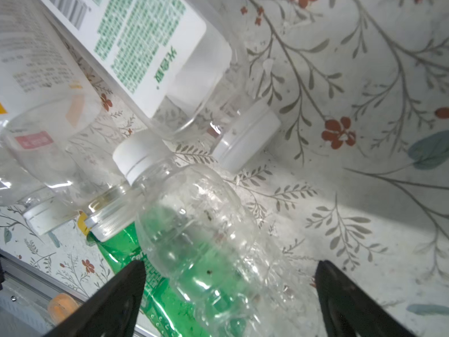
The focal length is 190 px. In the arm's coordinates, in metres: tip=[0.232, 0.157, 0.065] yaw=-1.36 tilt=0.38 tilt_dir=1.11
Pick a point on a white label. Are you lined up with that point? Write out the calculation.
White label: pixel (144, 38)
Spot straight below the gripper: (251, 214)
Gap right in the image ≈ -0.047 m
Gap up in the image ≈ 0.104 m
Image right, in the arm's axes = (cos(yaw), sin(yaw)) = (cos(-1.36), sin(-1.36)) = (0.209, -0.978)
Image up, in the arm's axes = (-sin(yaw), cos(yaw)) = (0.978, 0.209)
Move = gap right · image right + gap up · image up = -0.047 · (0.209, -0.978) + 0.104 · (0.978, 0.209) = (0.092, 0.068) m
Target = tip + move = (0.232, 0.157) + (0.092, 0.068) = (0.324, 0.225) m
Distance to move = √(0.092² + 0.068²) = 0.114 m
Lined up (within 0.02 m)? 0.114 ≥ 0.02, so no
